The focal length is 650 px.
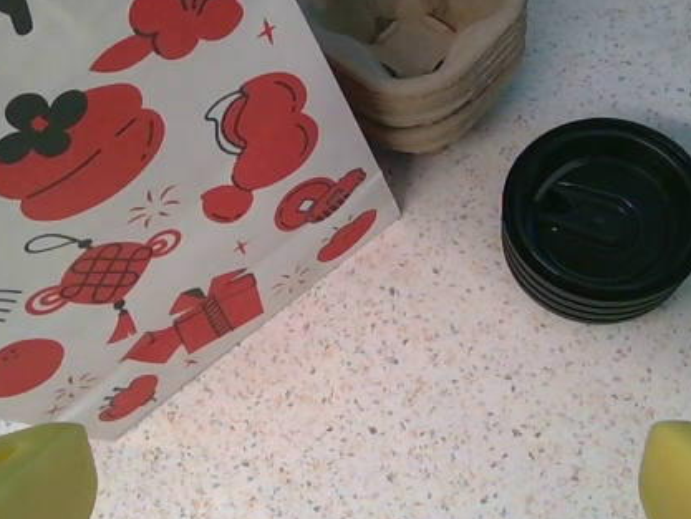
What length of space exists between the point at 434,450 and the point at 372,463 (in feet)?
0.106

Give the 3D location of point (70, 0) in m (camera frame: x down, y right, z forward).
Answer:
(-0.069, -0.074, 0.170)

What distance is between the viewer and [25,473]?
0.078 metres

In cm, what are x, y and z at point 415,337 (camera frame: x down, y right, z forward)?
(4.1, 3.7, 34.6)

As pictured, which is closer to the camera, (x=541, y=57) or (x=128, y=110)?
(x=128, y=110)

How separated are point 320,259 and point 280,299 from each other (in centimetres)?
3.3

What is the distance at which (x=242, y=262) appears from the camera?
1.025 ft

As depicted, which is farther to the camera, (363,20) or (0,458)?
(363,20)

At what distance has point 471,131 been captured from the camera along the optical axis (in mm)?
383

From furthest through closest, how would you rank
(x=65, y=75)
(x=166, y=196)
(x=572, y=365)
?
(x=572, y=365)
(x=166, y=196)
(x=65, y=75)

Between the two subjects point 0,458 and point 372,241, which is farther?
point 372,241

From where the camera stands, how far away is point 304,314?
37.0cm

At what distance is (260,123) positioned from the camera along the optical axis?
24.6 centimetres

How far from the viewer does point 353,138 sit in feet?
0.950

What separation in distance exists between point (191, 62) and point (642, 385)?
247 millimetres

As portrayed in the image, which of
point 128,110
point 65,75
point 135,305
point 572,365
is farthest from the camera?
point 572,365

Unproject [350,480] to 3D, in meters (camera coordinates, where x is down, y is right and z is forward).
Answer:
(0.109, 0.003, 0.329)

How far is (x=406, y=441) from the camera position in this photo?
32.8 cm

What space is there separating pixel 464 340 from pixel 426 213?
7.8cm

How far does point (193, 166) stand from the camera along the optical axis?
243 millimetres

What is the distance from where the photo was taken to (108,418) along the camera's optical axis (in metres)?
0.353

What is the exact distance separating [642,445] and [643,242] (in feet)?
0.301

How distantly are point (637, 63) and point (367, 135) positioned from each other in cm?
16.8
